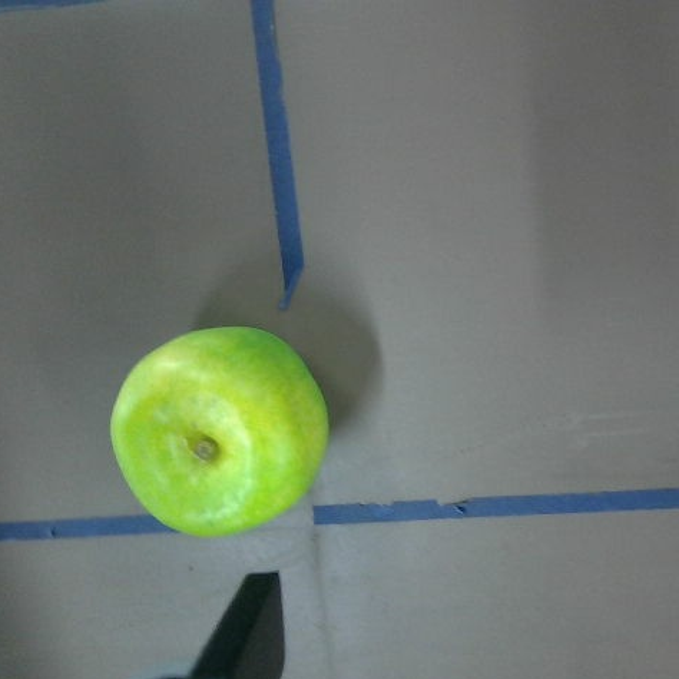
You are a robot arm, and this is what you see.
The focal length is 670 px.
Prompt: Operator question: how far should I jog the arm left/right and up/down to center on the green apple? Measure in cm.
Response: Left by 8.9 centimetres / up by 1.9 centimetres

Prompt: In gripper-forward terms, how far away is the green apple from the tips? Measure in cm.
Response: 8.4 centimetres

